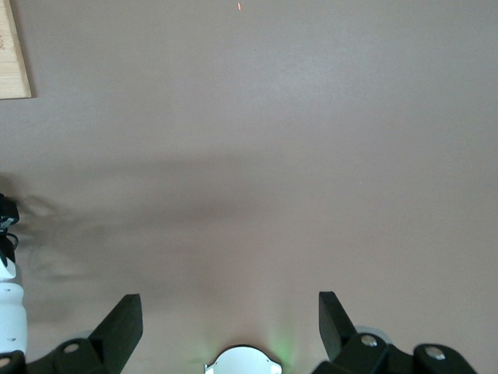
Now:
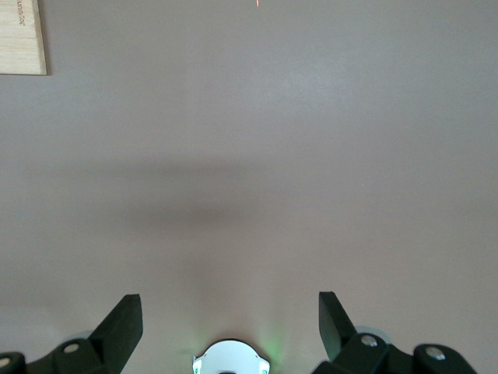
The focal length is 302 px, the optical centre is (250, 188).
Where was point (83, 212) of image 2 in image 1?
[82, 231]
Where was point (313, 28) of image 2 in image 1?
[298, 27]
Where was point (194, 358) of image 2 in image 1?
[206, 367]
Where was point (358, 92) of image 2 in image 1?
[349, 89]
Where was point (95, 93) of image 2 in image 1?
[82, 111]
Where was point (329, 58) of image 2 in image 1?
[317, 57]
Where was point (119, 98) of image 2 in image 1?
[107, 115]
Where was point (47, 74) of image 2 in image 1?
[32, 96]
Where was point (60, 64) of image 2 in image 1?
[44, 85]
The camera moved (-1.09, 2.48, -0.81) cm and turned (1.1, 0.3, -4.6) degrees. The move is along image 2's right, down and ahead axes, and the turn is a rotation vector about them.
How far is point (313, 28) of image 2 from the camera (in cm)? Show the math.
In image 1: (298, 27)
Lens distortion: small
With the camera's turn undone = (298, 27) rotated by (-1.1, -0.3, 4.6) degrees = (308, 39)
Shift in y = 39 - 28 = 11 px
Pixels from centre = 39 - 188 = -149 px
Depth = (focal length × move down - pixels from centre × move ahead) / shift = (302 × 2.48 - (-149) × (-0.81)) / 11 = (748.96 - 120.69) / 11 = 628.27 / 11 = 57.1 cm
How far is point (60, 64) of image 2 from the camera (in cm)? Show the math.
In image 1: (44, 85)
Lens distortion: small
With the camera's turn undone = (44, 85) rotated by (-1.1, -0.3, 4.6) degrees = (52, 75)
Shift in y = 75 - 64 = 11 px
Pixels from centre = 75 - 188 = -113 px
Depth = (focal length × move down - pixels from centre × move ahead) / shift = (302 × 2.48 - (-113) × (-0.81)) / 11 = (748.96 - 91.53) / 11 = 657.43 / 11 = 59.8 cm
